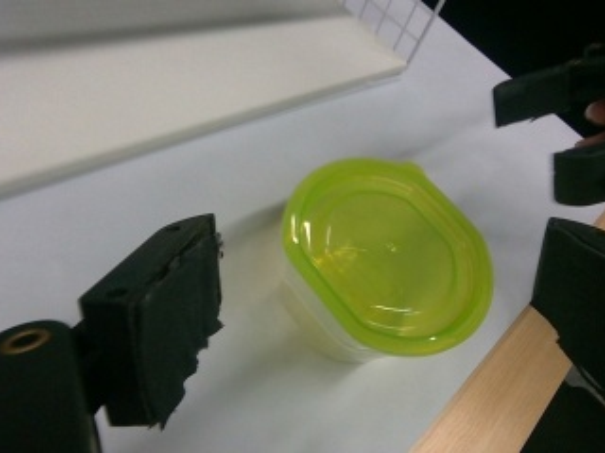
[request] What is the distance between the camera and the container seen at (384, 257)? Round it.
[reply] 19 cm.
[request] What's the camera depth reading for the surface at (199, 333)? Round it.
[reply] 9 cm.
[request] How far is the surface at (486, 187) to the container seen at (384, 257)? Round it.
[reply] 20 cm.
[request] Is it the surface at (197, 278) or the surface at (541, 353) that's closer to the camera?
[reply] The surface at (197, 278).
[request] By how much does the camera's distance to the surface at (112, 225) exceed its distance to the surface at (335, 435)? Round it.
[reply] 3 cm.
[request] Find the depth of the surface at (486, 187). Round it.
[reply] 34 cm.
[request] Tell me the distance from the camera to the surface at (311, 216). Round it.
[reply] 19 cm.
